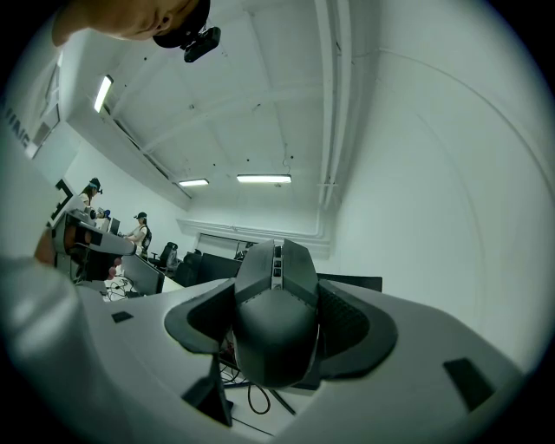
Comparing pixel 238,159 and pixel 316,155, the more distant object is pixel 238,159.
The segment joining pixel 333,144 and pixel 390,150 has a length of 1.09 m.
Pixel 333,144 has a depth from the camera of 1.71 m.
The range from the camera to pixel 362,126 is 1.32 m.
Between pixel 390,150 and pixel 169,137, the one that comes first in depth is pixel 390,150.
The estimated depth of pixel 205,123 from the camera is 2.14 m.
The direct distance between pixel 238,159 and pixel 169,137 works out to 1.94 m.
